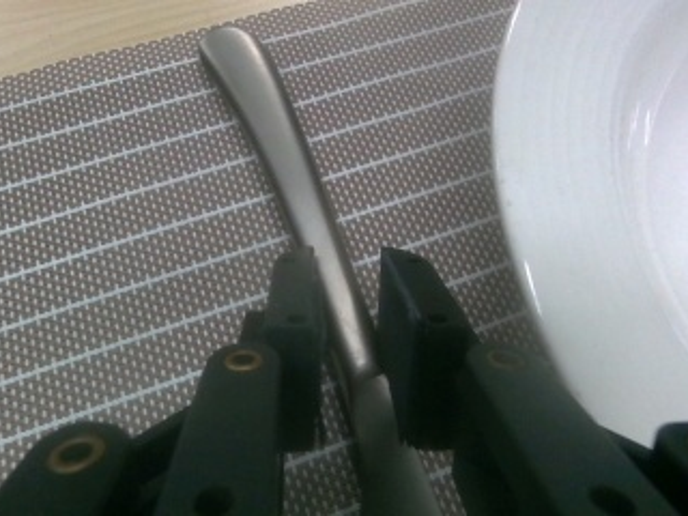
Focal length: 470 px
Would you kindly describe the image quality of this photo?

The photo is slightly soft and grainy, with fairly even lighting.

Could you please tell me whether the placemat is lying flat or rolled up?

Lying flat

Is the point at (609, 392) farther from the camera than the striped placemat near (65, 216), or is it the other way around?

the striped placemat near (65, 216)

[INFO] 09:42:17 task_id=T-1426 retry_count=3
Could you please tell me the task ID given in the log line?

T-1426

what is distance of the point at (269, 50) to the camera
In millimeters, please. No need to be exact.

approximately 135 millimetres

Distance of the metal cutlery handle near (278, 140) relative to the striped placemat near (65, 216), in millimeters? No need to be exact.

approximately 58 millimetres

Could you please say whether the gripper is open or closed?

The gripper is partly open, with a gap between its fingers.

